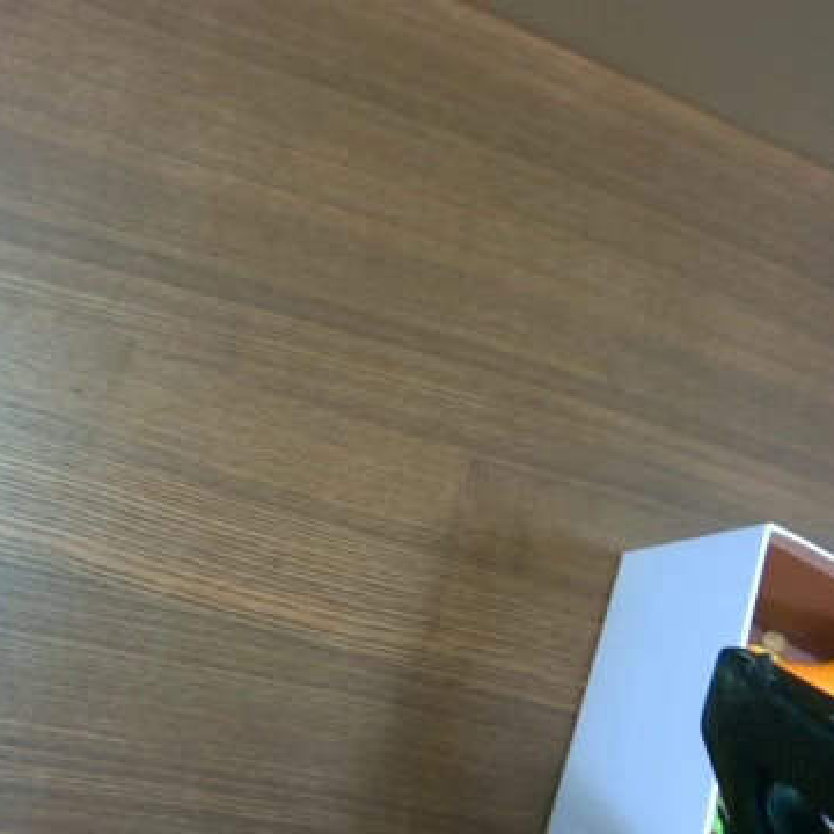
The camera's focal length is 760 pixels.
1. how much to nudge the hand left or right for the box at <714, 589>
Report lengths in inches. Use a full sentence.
The lateral shift required before the jaws line up with the box at <714, 589> is 5.6 inches right.
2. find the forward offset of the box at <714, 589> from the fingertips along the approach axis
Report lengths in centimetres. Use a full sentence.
Only counting the approach direction, the box at <714, 589> is forward of the fingertip plane by 16.4 centimetres.
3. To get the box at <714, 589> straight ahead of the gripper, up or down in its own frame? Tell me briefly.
You'd move down.
